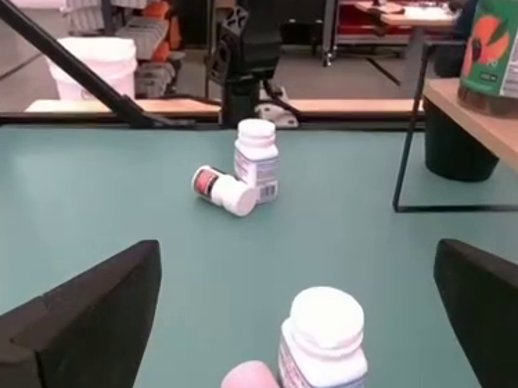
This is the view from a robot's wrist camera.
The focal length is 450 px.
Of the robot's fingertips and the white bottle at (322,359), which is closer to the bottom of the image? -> the white bottle at (322,359)
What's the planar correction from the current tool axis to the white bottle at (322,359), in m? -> right by 0.025; down by 0.116
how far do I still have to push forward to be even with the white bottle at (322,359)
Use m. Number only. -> 0.092
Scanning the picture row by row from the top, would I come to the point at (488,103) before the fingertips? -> yes
